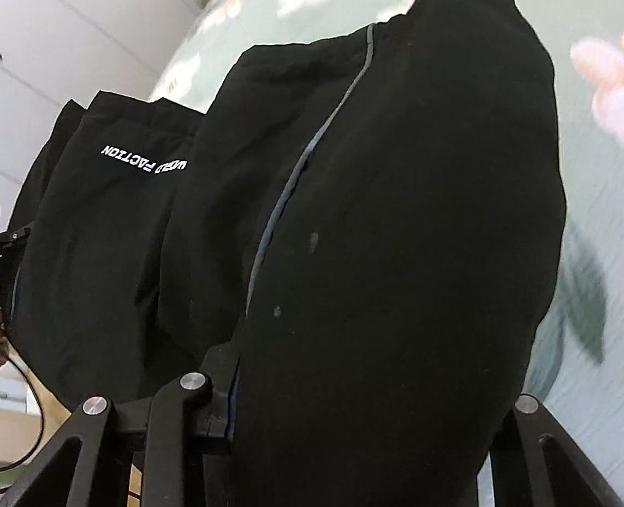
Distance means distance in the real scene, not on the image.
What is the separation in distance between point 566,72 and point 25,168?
160.3 centimetres

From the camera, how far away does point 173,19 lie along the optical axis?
1.398m

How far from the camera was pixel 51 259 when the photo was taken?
213mm

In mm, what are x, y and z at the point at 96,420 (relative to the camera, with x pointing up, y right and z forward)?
(-43, -53, 64)

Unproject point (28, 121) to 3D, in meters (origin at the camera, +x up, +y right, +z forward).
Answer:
(0.513, -1.155, 0.917)

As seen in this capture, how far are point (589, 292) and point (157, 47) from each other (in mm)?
1906

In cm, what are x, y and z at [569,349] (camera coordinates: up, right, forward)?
(-7.9, 20.2, 19.9)

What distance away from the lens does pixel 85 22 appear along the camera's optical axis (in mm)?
1000

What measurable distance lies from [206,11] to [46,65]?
0.785 meters

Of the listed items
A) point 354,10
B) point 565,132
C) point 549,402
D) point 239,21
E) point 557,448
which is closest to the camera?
point 557,448

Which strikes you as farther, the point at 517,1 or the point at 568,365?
the point at 517,1

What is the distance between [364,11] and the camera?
1.476 ft

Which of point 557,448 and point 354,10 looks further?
point 354,10

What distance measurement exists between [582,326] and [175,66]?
3.301 ft

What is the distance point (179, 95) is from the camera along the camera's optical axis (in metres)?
0.677

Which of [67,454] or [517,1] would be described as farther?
[517,1]

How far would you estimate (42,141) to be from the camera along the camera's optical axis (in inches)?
38.94

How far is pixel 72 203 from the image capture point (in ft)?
0.734

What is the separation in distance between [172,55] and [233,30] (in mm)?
1089

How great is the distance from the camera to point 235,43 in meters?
0.628

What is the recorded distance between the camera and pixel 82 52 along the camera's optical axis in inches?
40.95

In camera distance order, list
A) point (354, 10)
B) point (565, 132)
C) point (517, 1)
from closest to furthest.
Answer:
point (565, 132)
point (517, 1)
point (354, 10)

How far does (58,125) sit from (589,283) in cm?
55.5
